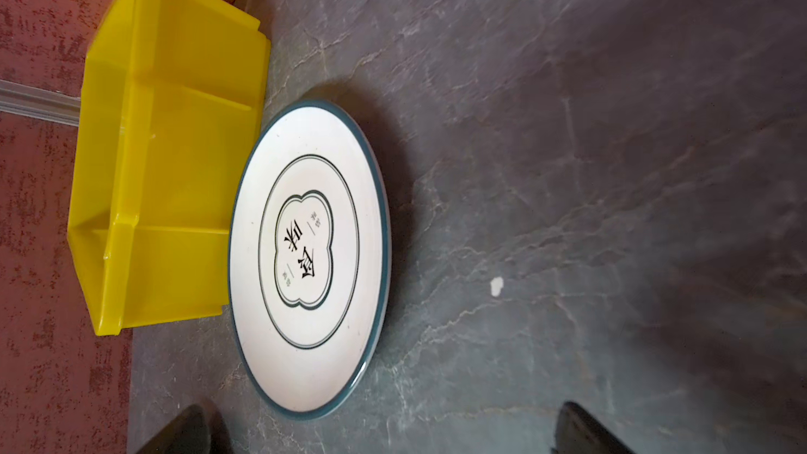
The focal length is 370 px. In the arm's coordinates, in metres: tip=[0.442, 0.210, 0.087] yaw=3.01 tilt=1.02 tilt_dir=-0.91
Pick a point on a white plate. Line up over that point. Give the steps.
White plate: pixel (311, 261)
Going straight down, the gripper lands at: (509, 382)
Offset right in the image ~ -0.126 m
Offset up in the image ~ 0.049 m
Image right, in the arm's axes = (cos(yaw), sin(yaw)) = (cos(3.01), sin(3.01)) = (-0.991, 0.131)
Image up, in the arm's axes = (-sin(yaw), cos(yaw)) = (-0.131, -0.991)
Move = offset right * image right + offset up * image up = -0.126 * (-0.991, 0.131) + 0.049 * (-0.131, -0.991) = (0.118, -0.065) m
Target = tip + move = (0.442, 0.210) + (0.118, -0.065) = (0.560, 0.145) m
Distance to move = sqrt(0.118**2 + (-0.065)**2) = 0.135 m
Lined up already (within 0.02 m)? 0.135 >= 0.02, so no
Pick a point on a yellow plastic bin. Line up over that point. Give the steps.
Yellow plastic bin: pixel (177, 61)
Going straight down, the gripper lands at: (509, 382)
Offset right in the image ~ -0.193 m
Offset up in the image ~ 0.181 m
Image right, in the arm's axes = (cos(yaw), sin(yaw)) = (cos(3.01), sin(3.01)) = (-0.991, 0.131)
Image up, in the arm's axes = (-sin(yaw), cos(yaw)) = (-0.131, -0.991)
Move = offset right * image right + offset up * image up = -0.193 * (-0.991, 0.131) + 0.181 * (-0.131, -0.991) = (0.168, -0.205) m
Target = tip + move = (0.442, 0.210) + (0.168, -0.205) = (0.610, 0.005) m
Distance to move = sqrt(0.168**2 + (-0.205)**2) = 0.265 m
Lined up already (within 0.02 m)? 0.265 >= 0.02, so no
